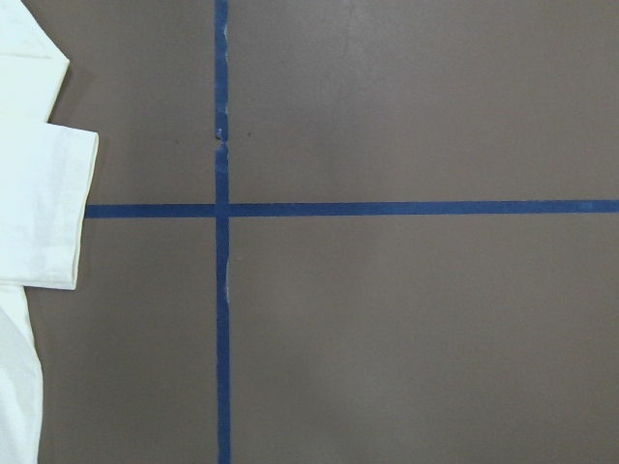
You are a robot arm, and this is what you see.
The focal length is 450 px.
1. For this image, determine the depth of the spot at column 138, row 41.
33.9 cm
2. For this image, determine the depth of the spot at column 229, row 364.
33.9 cm
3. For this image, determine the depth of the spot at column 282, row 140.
34.2 cm
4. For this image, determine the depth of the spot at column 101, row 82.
33.8 cm
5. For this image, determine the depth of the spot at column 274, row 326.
34.0 cm
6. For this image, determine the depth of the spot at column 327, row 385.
34.1 cm
